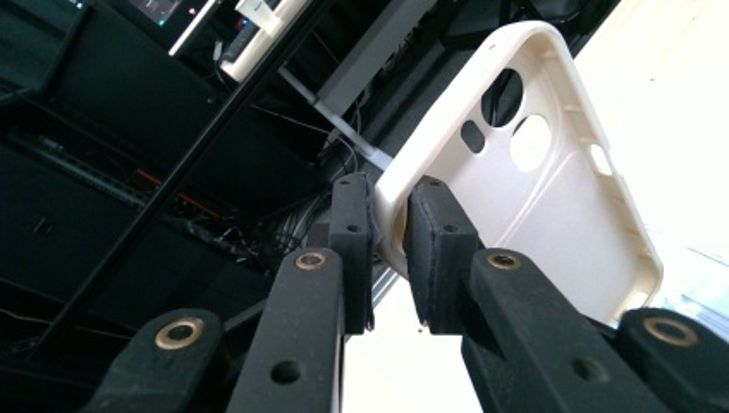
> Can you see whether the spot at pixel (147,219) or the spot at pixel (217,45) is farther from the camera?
the spot at pixel (217,45)
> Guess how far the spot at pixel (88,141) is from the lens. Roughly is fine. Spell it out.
one hundred thirty-four centimetres
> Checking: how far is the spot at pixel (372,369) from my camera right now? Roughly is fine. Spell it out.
thirty-six centimetres
